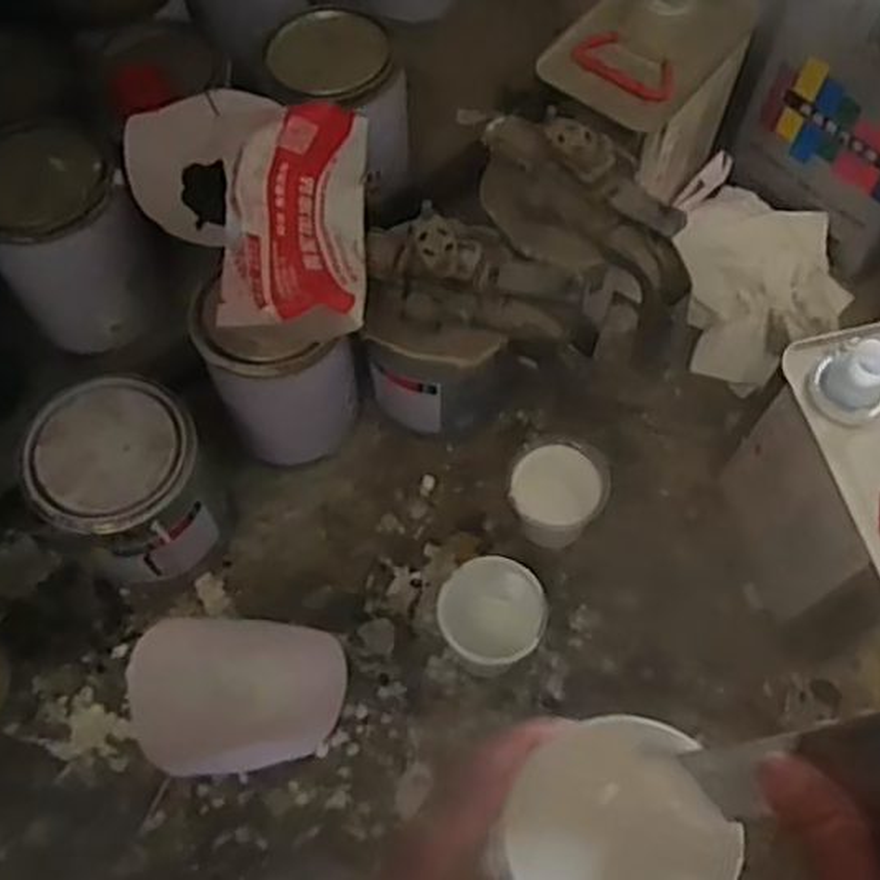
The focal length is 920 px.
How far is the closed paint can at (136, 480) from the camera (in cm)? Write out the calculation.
Edges: (23, 495), (223, 495)
Actual span ~ 13.6 cm
Span in pixels = 223 - 23 = 200 px
Distance from the camera = focal length * actual span / span in pixels = 920 * 13.6 / 200 = 62.6 cm
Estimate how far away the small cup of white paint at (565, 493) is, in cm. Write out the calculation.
Edges: (557, 437), (557, 549)
Actual span ~ 8.1 cm
Span in pixels = 549 - 437 = 112 px
Distance from the camera = focal length * actual span / span in pixels = 920 * 8.1 / 112 = 66.5 cm
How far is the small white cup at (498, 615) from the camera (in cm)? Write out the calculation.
Edges: (491, 555), (491, 674)
Actual span ~ 8.2 cm
Span in pixels = 674 - 555 = 119 px
Distance from the camera = focal length * actual span / span in pixels = 920 * 8.2 / 119 = 63.4 cm
